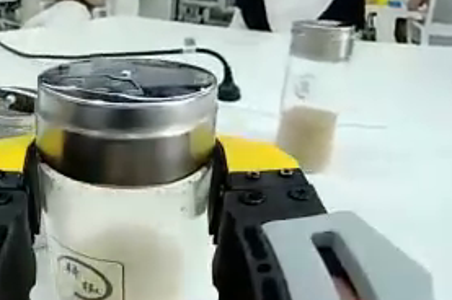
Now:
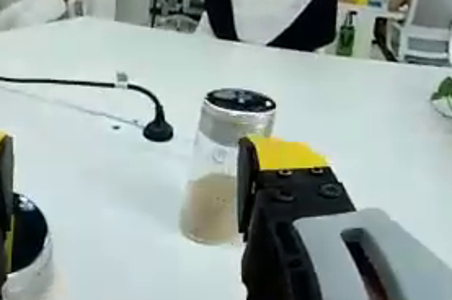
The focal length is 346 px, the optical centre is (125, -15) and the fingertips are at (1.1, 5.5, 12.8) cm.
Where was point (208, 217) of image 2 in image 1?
[307, 135]
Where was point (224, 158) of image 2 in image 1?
[306, 93]
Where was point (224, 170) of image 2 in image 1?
[307, 103]
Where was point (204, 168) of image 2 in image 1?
[291, 101]
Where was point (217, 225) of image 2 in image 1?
[314, 149]
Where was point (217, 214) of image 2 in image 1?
[317, 133]
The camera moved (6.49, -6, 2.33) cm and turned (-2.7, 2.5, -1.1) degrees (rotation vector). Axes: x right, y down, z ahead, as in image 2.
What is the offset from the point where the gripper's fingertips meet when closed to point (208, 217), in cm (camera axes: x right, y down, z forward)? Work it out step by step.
Same point in image 1: (307, 135)
Lens distortion: too large to triangulate
Depth by eye ≈ 21.1 cm
Right of the camera ≈ 6.2 cm
Down from the camera ≈ 17.5 cm
Offset = (right, down, depth) − fingertips = (6.2, 17.5, 21.1) − (1.1, 5.5, 12.8) = (5.1, 12.0, 8.3) cm
Between the fingers? no
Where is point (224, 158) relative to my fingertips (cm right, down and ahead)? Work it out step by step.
Same point in image 1: (306, 93)
Lens distortion: too large to triangulate
Depth by eye ≈ 20.7 cm
Right of the camera ≈ 6.7 cm
Down from the camera ≈ 11.8 cm
Offset = (right, down, depth) − fingertips = (6.7, 11.8, 20.7) − (1.1, 5.5, 12.8) = (5.6, 6.3, 7.9) cm
Between the fingers? no
